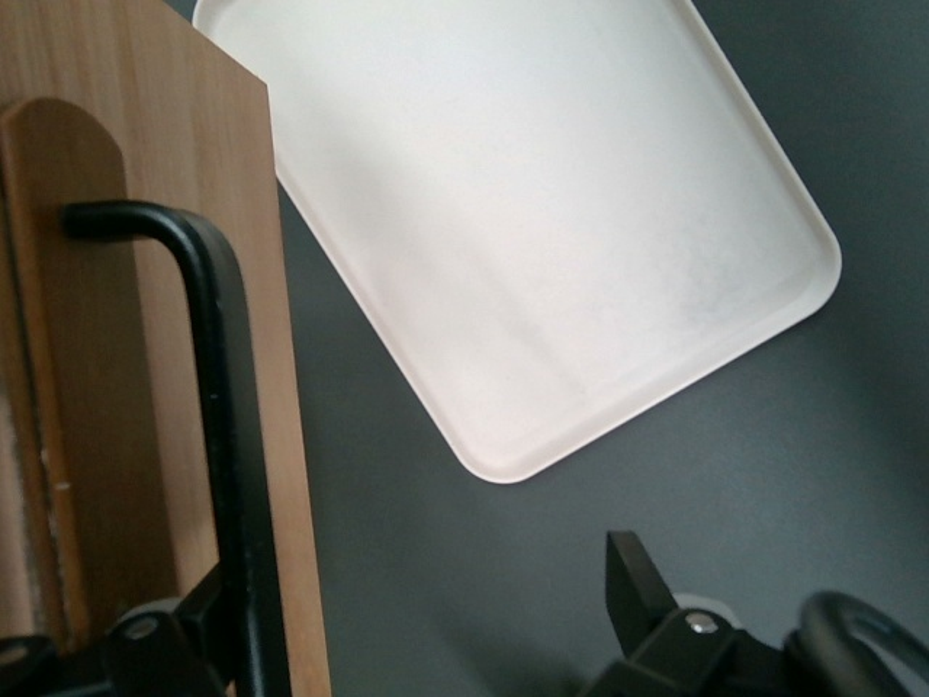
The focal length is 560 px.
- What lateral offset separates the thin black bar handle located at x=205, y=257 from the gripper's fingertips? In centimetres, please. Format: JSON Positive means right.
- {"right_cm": -4.3}
